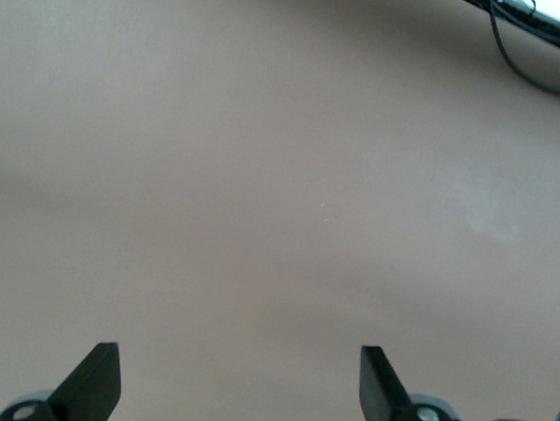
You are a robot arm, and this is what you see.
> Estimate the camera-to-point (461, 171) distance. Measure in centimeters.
61.1 centimetres
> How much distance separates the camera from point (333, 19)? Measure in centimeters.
56.3 centimetres
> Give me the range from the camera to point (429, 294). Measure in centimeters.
63.8 centimetres
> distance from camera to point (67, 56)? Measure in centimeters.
54.6 centimetres
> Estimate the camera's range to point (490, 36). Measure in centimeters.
58.2 centimetres
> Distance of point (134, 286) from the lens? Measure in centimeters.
60.3 centimetres
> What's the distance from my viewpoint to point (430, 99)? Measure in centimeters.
59.1 centimetres
